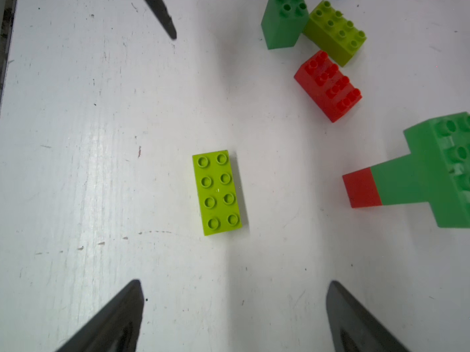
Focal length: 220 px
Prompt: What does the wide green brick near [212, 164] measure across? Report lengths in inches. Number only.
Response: 1.2

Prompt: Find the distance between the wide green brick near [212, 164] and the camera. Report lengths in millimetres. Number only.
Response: 192

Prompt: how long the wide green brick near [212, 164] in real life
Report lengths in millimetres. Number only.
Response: 63

